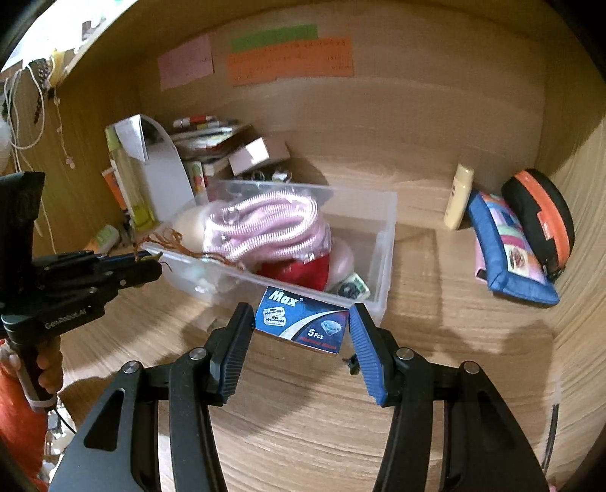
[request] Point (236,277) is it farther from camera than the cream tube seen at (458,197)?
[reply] No
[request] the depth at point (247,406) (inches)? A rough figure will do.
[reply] ~6 in
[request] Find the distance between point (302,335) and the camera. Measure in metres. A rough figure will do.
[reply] ~0.11 m
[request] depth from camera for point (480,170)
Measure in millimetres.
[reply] ~270 mm
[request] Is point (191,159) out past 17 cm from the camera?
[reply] Yes
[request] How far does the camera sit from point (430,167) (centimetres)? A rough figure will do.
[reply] ~31 cm
